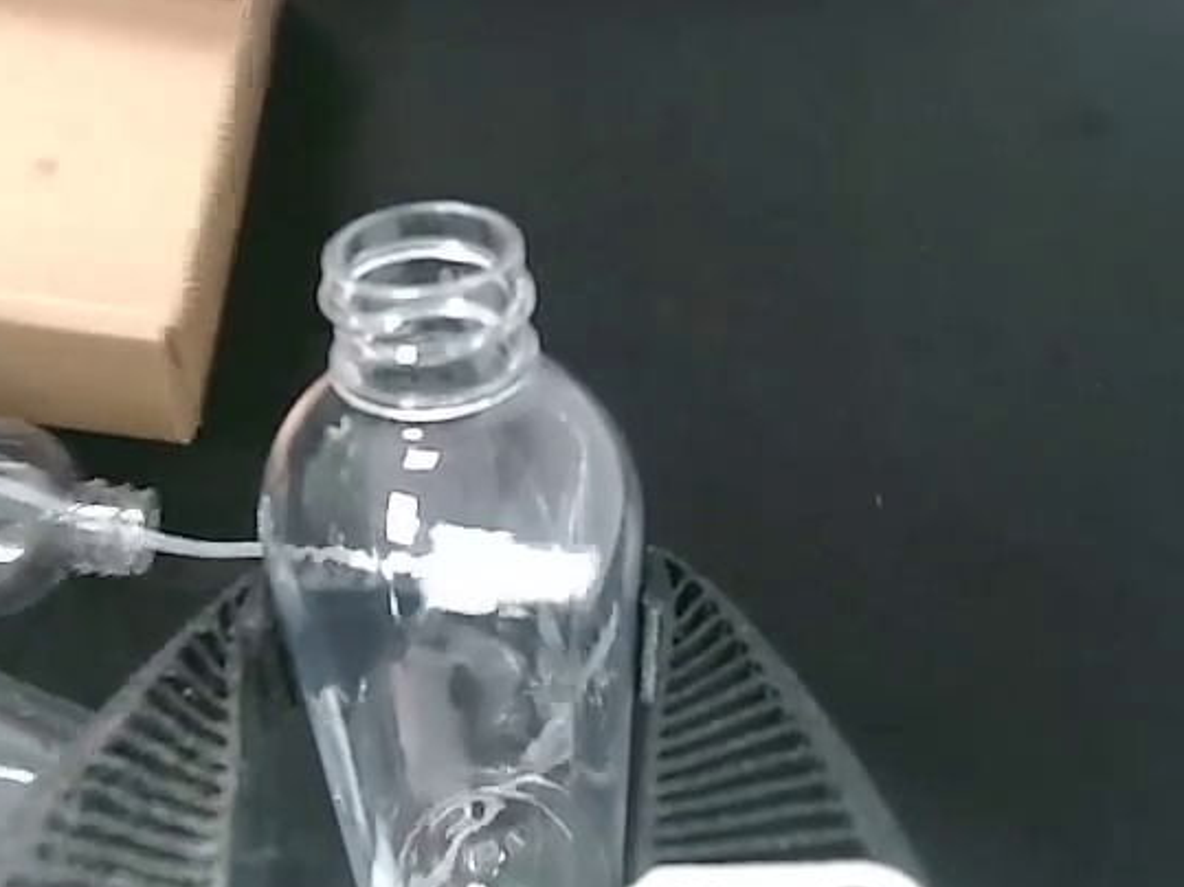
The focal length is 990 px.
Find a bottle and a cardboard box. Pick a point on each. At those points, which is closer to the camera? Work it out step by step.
Bottle: at (449, 517), depth ≈ 11.0 cm
Cardboard box: at (14, 143), depth ≈ 27.9 cm
Comparison: 11.0 < 27.9
Closer: bottle
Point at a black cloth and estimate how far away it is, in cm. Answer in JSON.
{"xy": [844, 198], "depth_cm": 30.4}
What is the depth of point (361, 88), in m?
0.300
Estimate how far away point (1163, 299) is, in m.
0.302
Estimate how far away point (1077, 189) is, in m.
0.317
